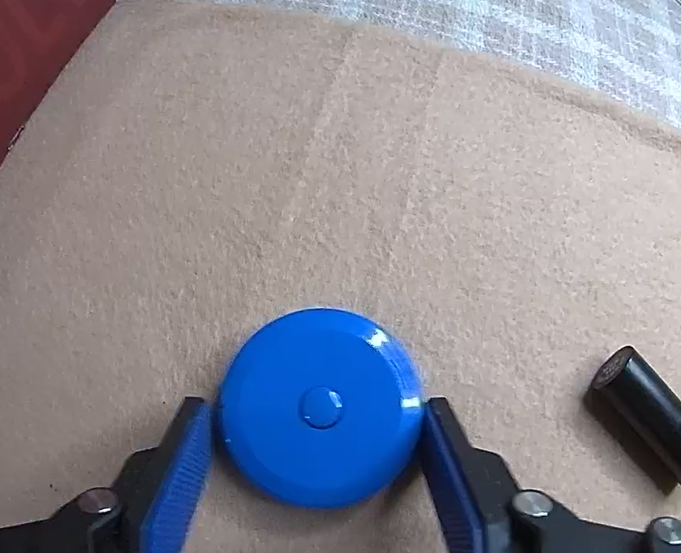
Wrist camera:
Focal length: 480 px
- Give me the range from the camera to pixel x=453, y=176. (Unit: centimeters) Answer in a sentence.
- Along the camera's viewing axis, pixel x=453, y=176 is 14.5 cm out.
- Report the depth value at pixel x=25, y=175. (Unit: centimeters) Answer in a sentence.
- Pixel x=25, y=175 sits 14.4 cm from the camera.
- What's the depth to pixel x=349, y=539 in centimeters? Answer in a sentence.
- Along the camera's viewing axis, pixel x=349, y=539 is 11.4 cm out.
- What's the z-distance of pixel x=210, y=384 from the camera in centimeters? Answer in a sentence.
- The z-distance from the camera to pixel x=210, y=384 is 12.6 cm.
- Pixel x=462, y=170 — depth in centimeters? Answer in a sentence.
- The picture puts pixel x=462, y=170 at a depth of 14.5 cm.
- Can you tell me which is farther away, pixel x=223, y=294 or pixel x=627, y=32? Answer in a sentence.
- Between pixel x=223, y=294 and pixel x=627, y=32, the object deeper in the scene is pixel x=627, y=32.
